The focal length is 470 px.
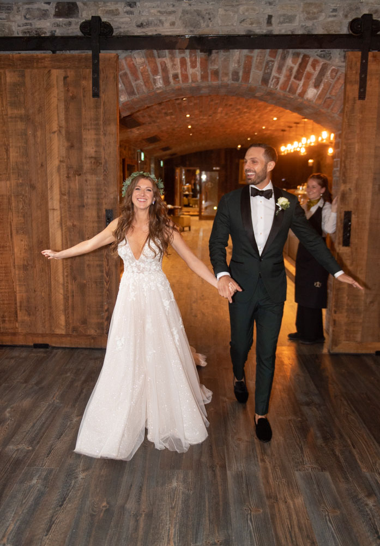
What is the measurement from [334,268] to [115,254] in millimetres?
1526

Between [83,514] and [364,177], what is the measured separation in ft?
11.7

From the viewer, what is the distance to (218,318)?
5.77 meters

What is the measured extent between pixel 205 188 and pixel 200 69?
17440 mm

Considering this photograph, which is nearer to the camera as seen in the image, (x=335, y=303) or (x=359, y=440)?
(x=359, y=440)

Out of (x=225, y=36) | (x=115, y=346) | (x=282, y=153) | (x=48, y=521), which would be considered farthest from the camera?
(x=282, y=153)

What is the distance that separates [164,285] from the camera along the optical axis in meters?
3.13

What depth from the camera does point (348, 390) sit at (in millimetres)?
3801

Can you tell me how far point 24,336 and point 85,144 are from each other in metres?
1.98

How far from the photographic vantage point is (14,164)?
14.7ft

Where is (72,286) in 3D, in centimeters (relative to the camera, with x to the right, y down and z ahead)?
(-115, 13, 465)

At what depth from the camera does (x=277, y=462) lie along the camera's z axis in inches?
110

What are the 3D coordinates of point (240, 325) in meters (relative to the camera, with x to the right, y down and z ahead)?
(0.35, 0.36, 3.29)

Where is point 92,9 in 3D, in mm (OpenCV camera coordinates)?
(-880, -2377, 4281)

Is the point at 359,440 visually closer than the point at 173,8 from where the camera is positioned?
Yes

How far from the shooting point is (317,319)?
4848mm

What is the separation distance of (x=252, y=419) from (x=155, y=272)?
124cm

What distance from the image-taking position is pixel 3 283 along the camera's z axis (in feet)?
15.4

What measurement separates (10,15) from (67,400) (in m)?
3.46

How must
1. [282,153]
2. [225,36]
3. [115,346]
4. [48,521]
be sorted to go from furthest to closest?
1. [282,153]
2. [225,36]
3. [115,346]
4. [48,521]

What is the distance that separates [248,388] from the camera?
3842mm

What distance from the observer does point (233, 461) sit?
2.81 metres
